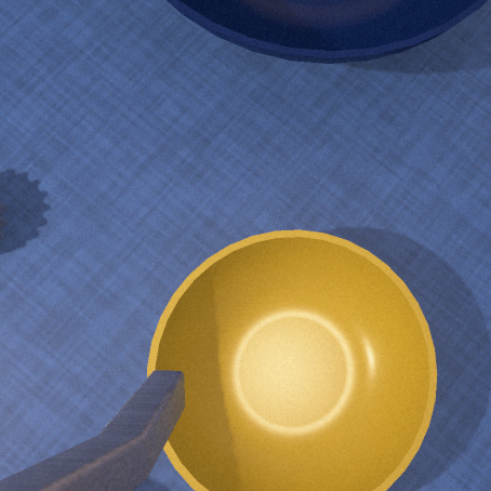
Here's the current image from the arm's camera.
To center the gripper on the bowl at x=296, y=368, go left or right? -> left
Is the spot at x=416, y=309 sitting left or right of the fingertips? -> right
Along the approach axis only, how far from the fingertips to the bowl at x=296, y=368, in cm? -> 11.7 centimetres
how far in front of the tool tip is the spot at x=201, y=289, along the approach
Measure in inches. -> 4.3 inches
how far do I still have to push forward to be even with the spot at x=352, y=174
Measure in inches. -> 6.3 inches
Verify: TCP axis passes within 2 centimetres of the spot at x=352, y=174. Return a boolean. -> false
